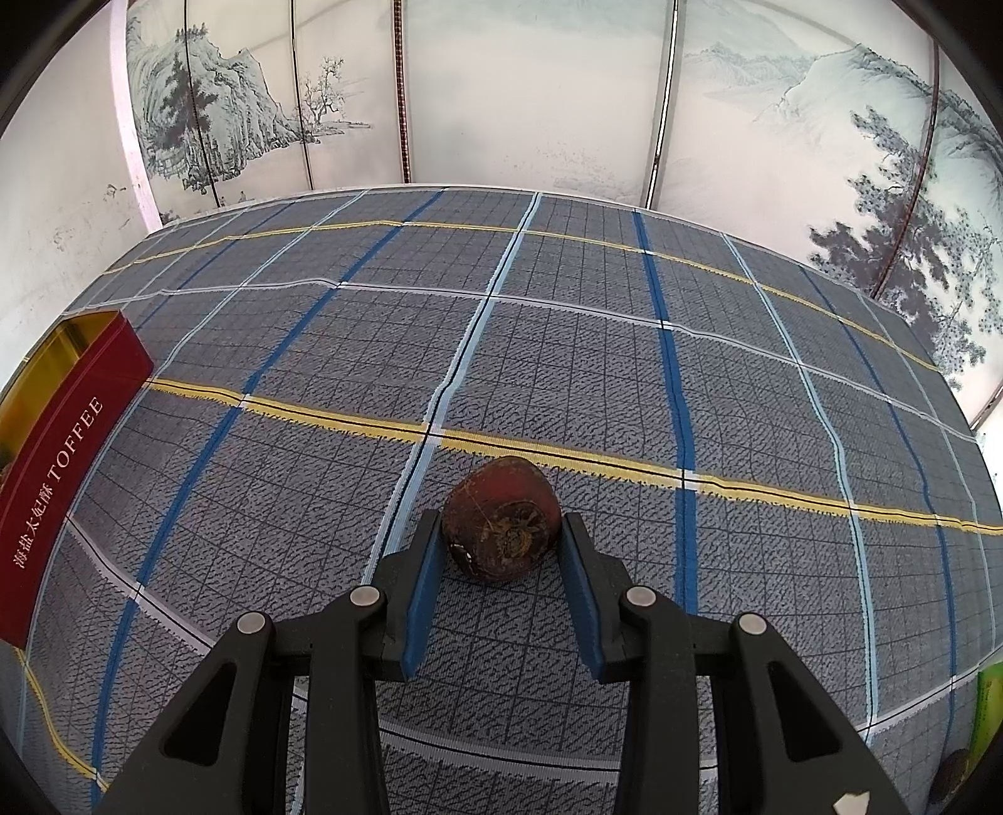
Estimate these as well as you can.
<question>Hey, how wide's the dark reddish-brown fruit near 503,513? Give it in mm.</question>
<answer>34</answer>
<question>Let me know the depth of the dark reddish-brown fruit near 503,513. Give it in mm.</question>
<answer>102</answer>
